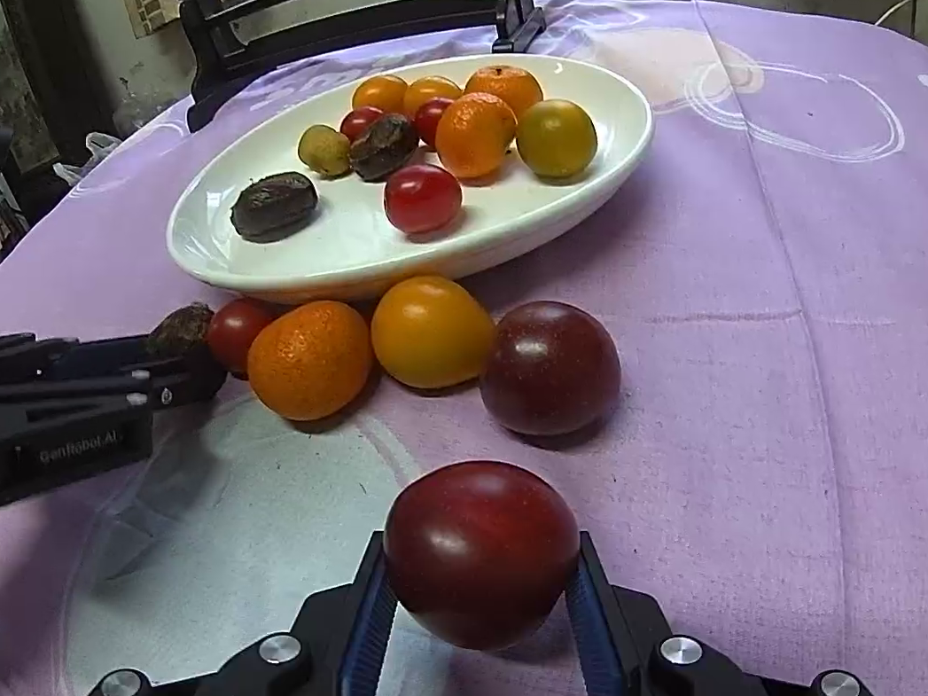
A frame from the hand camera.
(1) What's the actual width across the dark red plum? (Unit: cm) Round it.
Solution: ~4 centimeters
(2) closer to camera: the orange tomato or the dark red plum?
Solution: the dark red plum
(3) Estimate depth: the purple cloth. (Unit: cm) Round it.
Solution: ~16 centimeters
